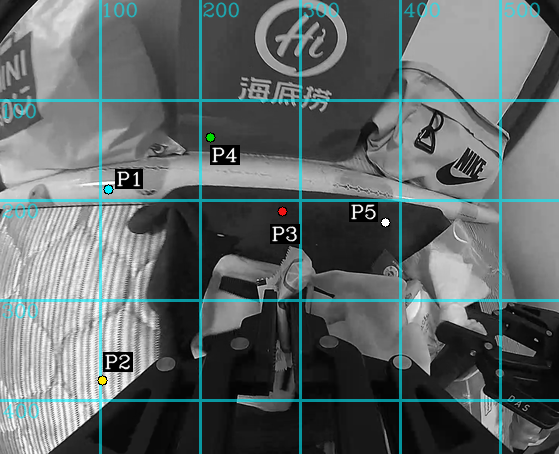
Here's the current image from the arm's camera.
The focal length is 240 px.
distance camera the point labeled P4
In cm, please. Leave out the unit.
25.3

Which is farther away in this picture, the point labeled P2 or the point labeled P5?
point labeled P5

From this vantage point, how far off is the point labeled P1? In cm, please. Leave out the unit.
17.8

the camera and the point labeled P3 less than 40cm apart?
yes

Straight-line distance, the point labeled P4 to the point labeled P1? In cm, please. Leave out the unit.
12.9

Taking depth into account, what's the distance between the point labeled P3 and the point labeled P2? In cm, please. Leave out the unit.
22.2

